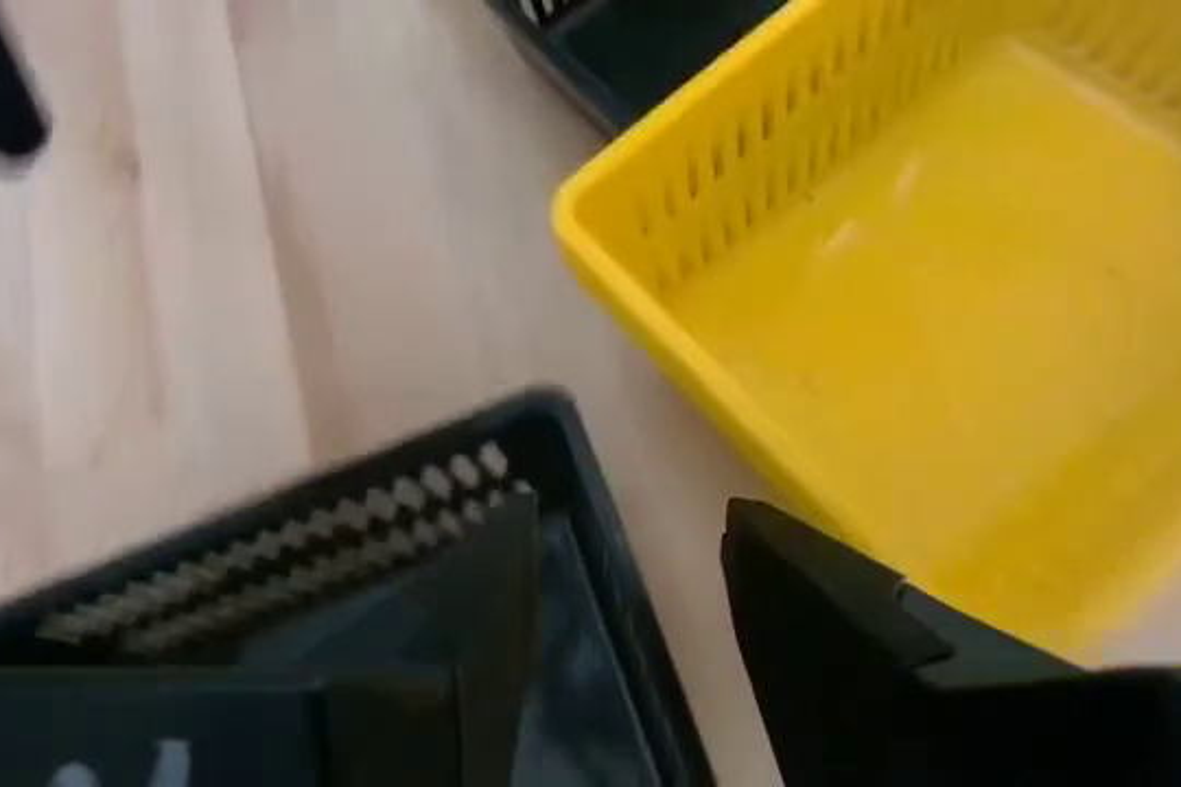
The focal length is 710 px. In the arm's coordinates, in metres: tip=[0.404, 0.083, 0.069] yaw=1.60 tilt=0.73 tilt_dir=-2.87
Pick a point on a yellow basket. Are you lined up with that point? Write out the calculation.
Yellow basket: at (919, 232)
Spot straight below the gripper: (683, 573)
Error right in the image ≈ 0.070 m
Error up in the image ≈ 0.089 m
Image right, in the arm's axes = (cos(yaw), sin(yaw)) = (cos(1.60), sin(1.60)) = (-0.029, 1.000)
Image up, in the arm's axes = (-sin(yaw), cos(yaw)) = (-1.000, -0.029)
Move = error right · image right + error up · image up = 0.070 · (-0.029, 1.000) + 0.089 · (-1.000, -0.029) = (-0.091, 0.067) m
Goal = tip + move = (0.404, 0.083) + (-0.091, 0.067) = (0.313, 0.150) m
Distance to move = √((-0.091)² + 0.067²) = 0.113 m
Lined up (within 0.02 m)? 0.113 ≥ 0.02, so no
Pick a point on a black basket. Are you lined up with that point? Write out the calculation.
Black basket: at (195, 602)
Spot straight below the gripper: (683, 573)
Error right in the image ≈ -0.119 m
Error up in the image ≈ -0.008 m
Image right, in the arm's axes = (cos(yaw), sin(yaw)) = (cos(1.60), sin(1.60)) = (-0.029, 1.000)
Image up, in the arm's axes = (-sin(yaw), cos(yaw)) = (-1.000, -0.029)
Move = error right · image right + error up · image up = -0.119 · (-0.029, 1.000) + (-0.008) · (-1.000, -0.029) = (0.011, -0.119) m
Goal = tip + move = (0.404, 0.083) + (0.011, -0.119) = (0.415, -0.036) m
Distance to move = √(0.011² + (-0.119)²) = 0.120 m
Lined up (within 0.02 m)? 0.120 ≥ 0.02, so no
